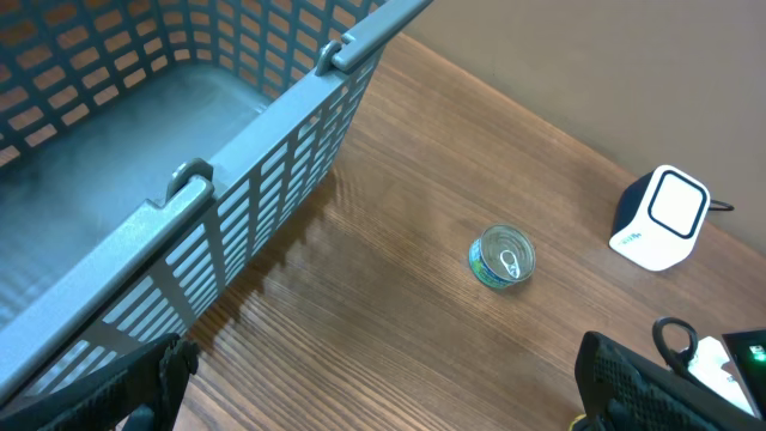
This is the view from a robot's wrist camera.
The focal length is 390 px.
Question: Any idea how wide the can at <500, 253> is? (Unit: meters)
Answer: Approx. 0.084 m

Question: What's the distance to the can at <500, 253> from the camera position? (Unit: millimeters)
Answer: Approx. 472 mm

